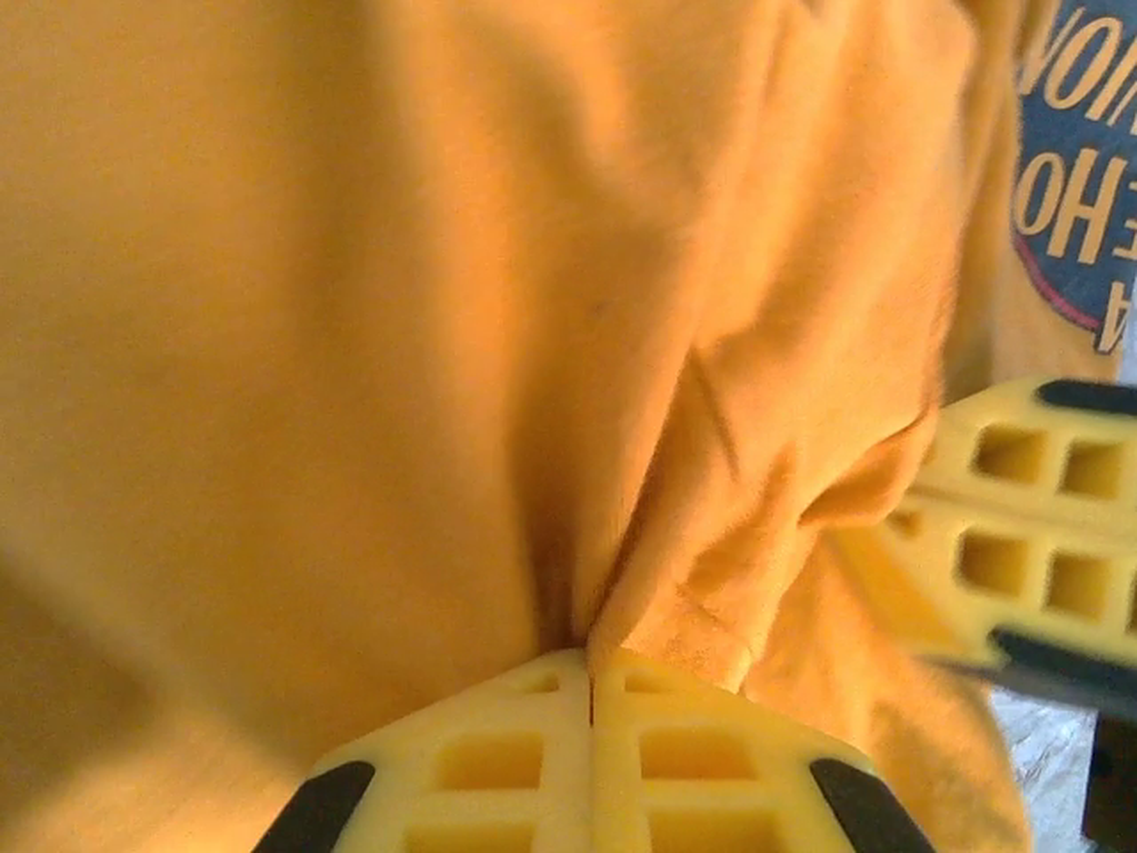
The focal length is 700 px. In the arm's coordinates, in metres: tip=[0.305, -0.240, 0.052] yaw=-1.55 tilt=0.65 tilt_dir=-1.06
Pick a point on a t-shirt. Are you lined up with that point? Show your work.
T-shirt: at (711, 587)
Going straight down, the gripper lands at: (539, 653)
Gap right in the image: about 0.027 m
Gap up in the image: about 0.007 m
Image right, in the arm's axes = (cos(yaw), sin(yaw)) = (cos(-1.55), sin(-1.55)) = (0.021, -1.000)
Image up, in the arm's axes = (-sin(yaw), cos(yaw)) = (1.000, 0.021)
Move = gap right * image right + gap up * image up = 0.027 * (0.021, -1.000) + 0.007 * (1.000, 0.021) = (0.008, -0.027) m
Target = tip + move = (0.305, -0.240) + (0.008, -0.027) = (0.313, -0.267) m
Distance to move = sqrt(0.008^2 + (-0.027)^2) = 0.028 m
Lined up (within 0.02 m)? 0.028 >= 0.02, so no
